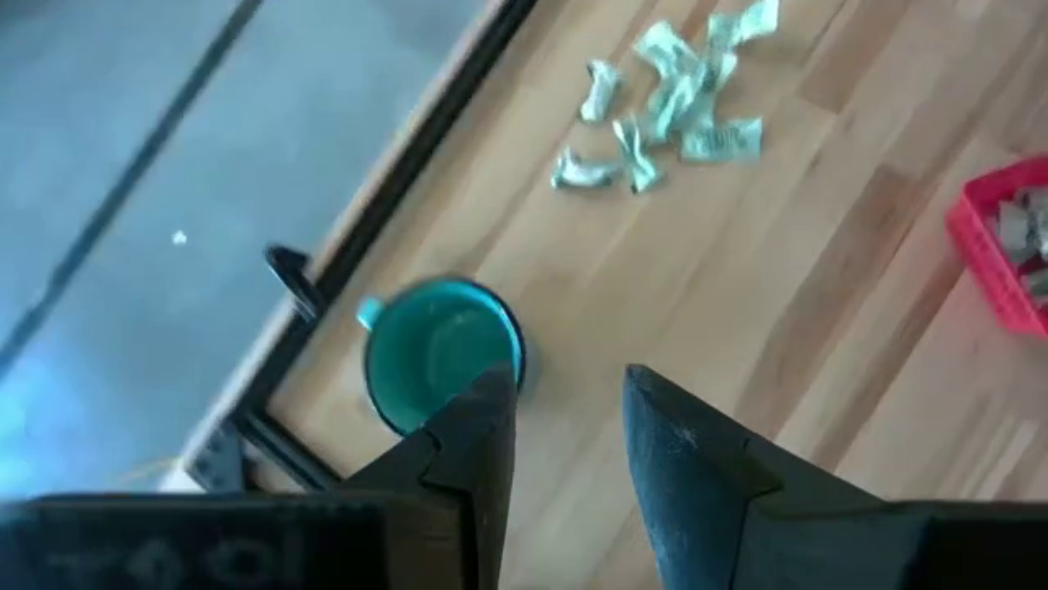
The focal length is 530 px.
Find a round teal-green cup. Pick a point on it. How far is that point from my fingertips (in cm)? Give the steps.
Where the fingertips would meet: pixel (577, 392), depth ~ 11.0 cm
Round teal-green cup: pixel (446, 326), depth ~ 43.5 cm
Forward = object depth - fingertip depth = 43.5 - 11.0 = 32.5 cm
Right of the fingertips ~ -7.7 cm
Down from the fingertips ~ 0.3 cm
Distance = sqrt(forward**2 + right**2 + down**2) = sqrt(32.5**2 + (-7.7)**2 + 0.3**2) = 33.4 cm
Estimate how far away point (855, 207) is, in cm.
40.4
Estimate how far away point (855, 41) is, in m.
0.423
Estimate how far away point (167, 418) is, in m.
1.499
